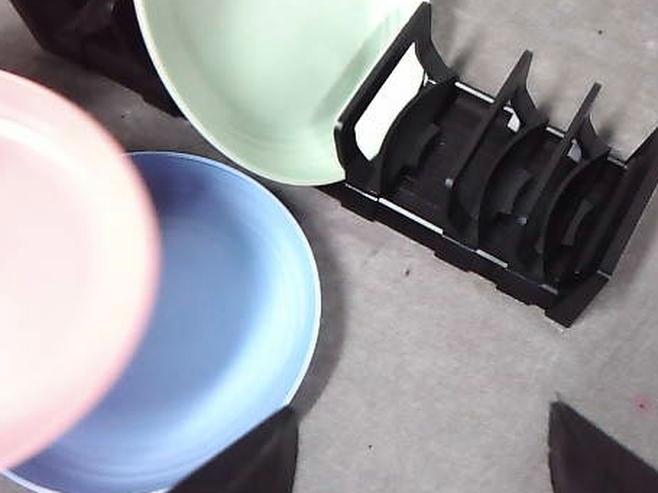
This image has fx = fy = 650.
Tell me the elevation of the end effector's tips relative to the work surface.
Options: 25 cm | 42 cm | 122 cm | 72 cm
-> 25 cm
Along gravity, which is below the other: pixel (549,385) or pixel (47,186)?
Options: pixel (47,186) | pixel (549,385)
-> pixel (549,385)
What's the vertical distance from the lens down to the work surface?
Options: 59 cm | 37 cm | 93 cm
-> 37 cm
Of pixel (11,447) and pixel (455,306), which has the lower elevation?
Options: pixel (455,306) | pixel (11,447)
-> pixel (455,306)
